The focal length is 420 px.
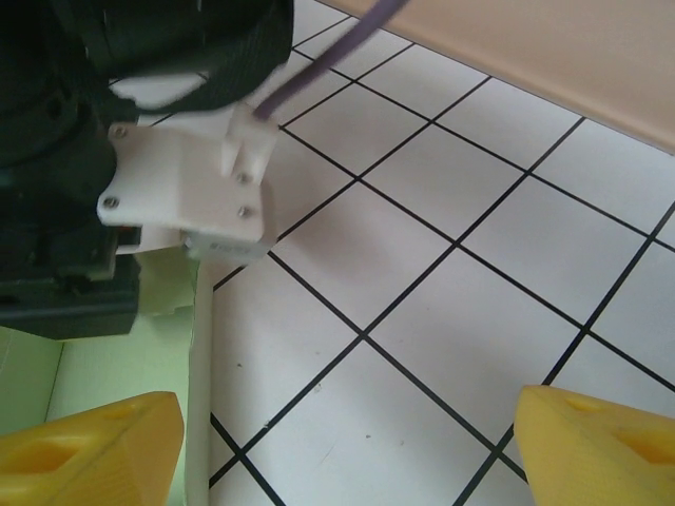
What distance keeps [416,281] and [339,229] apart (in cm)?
7.3

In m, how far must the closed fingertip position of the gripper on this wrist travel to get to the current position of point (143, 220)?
0.118

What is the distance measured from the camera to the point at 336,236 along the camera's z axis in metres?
0.316

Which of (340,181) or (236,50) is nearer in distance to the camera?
(236,50)

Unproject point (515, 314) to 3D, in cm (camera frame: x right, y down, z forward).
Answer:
(11.7, 3.8, 27.2)

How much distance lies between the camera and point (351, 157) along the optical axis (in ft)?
1.197

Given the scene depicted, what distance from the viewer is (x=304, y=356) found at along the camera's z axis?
26.3 centimetres

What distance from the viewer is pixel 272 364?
0.856 ft

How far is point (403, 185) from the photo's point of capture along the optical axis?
1.126 feet

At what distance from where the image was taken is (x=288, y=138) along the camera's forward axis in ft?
1.259

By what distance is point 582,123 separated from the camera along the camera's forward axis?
14.79 inches

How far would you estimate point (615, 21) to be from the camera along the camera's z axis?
35.1 centimetres

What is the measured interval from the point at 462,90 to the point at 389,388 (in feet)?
1.016

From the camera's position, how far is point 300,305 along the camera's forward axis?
0.931 feet

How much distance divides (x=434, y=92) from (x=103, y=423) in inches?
16.31

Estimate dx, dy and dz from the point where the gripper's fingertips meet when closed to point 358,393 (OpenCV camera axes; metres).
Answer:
(0.010, 0.047, 0.155)

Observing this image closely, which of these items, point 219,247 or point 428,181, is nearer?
point 219,247

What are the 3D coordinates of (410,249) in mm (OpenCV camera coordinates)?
(54, -6, 306)

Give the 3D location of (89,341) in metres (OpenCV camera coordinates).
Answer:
(-0.164, 0.055, 0.274)

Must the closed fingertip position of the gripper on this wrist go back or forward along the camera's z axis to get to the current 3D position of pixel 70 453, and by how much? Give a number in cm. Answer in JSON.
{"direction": "back", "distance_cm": 2.2}

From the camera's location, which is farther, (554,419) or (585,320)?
(585,320)

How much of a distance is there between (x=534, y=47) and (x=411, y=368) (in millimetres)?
351

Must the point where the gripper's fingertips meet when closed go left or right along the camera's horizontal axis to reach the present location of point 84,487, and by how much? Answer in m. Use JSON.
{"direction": "left", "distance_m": 0.040}

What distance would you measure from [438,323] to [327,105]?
9.74 inches

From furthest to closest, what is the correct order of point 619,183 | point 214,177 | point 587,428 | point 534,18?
1. point 534,18
2. point 619,183
3. point 214,177
4. point 587,428

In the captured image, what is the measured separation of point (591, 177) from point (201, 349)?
1.067ft

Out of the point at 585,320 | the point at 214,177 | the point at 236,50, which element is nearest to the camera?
the point at 236,50
